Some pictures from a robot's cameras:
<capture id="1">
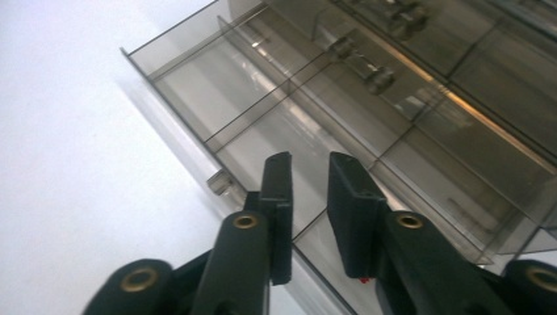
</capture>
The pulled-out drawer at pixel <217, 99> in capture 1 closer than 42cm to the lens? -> yep
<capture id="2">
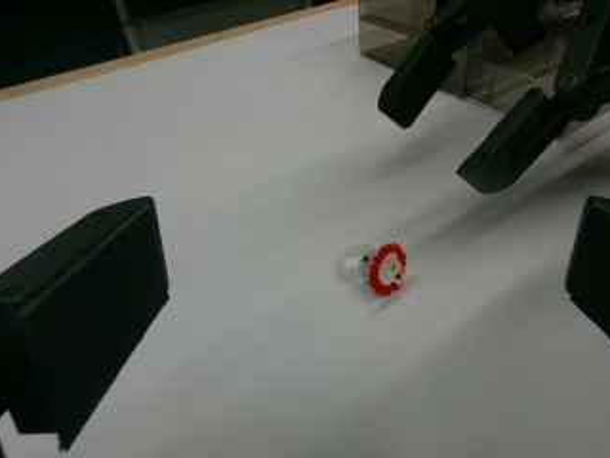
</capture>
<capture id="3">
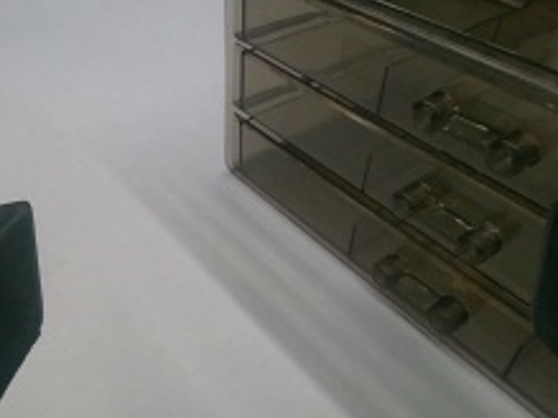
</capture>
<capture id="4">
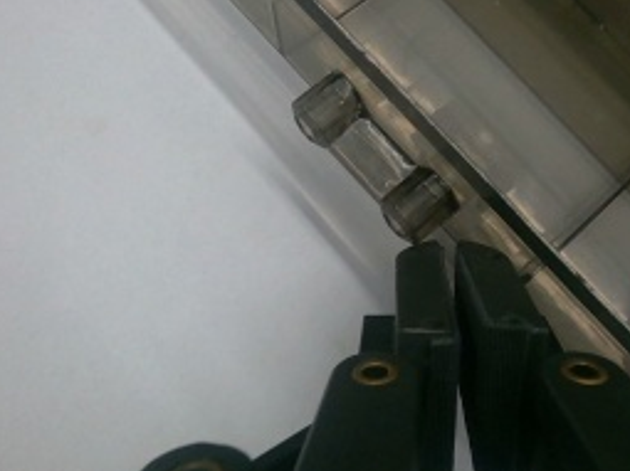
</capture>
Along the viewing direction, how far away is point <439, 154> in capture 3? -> Estimated at 17.5cm.
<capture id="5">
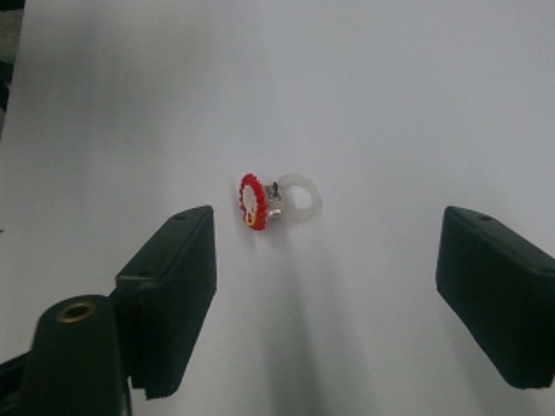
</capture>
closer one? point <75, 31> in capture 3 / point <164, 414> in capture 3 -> Point <164, 414> in capture 3 is closer.
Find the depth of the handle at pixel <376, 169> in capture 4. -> The handle at pixel <376, 169> in capture 4 sits about 9.2cm away.
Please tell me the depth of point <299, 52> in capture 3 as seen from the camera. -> About 20.6cm.
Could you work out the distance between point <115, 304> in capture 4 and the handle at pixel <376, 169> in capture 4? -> Around 6.1cm, point to point.
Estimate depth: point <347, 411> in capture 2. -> The camera is 15.2cm from point <347, 411> in capture 2.
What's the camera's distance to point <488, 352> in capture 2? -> Roughly 16.2cm.
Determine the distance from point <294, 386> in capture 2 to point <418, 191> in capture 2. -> Straight line: 13.6cm.
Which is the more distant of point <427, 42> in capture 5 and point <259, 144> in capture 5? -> My answer is point <427, 42> in capture 5.
